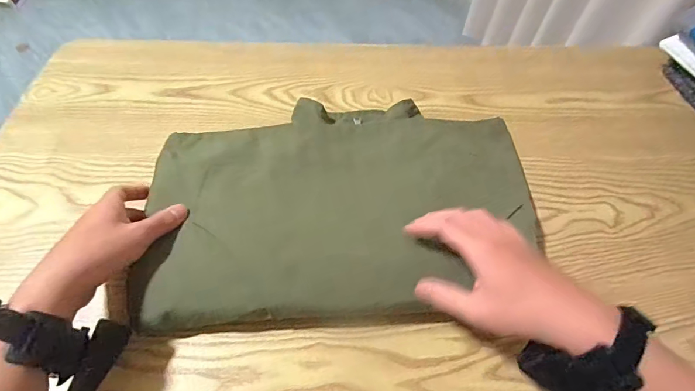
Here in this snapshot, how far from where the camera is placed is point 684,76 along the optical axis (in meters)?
0.627

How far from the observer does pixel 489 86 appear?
618 mm

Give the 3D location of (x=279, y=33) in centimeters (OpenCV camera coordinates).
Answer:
(-31.3, -75.1, 187.2)

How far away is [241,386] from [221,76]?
0.422 metres

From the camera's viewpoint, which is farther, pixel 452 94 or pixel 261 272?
pixel 452 94

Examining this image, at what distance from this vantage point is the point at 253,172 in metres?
0.457

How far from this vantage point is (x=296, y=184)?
0.453m

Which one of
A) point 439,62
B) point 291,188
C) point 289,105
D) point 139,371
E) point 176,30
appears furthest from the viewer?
point 176,30

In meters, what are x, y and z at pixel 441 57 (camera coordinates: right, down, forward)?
(0.149, -0.220, 0.643)

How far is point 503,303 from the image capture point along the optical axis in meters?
0.325

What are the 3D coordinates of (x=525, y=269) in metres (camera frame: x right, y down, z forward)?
(0.143, 0.059, 0.324)

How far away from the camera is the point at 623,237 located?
485 mm

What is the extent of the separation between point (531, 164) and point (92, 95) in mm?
602

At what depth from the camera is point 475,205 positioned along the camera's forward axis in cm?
44.7

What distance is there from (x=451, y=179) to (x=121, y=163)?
1.316 ft

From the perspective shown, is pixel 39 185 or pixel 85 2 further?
pixel 85 2

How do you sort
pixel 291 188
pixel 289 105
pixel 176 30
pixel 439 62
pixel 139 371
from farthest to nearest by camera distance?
pixel 176 30 > pixel 439 62 > pixel 289 105 > pixel 291 188 > pixel 139 371

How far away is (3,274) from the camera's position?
41.9 centimetres

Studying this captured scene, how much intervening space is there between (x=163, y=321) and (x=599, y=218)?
19.69 inches

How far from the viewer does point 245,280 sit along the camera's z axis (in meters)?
0.377

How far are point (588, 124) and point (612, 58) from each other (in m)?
0.177

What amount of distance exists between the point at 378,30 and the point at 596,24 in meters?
1.146
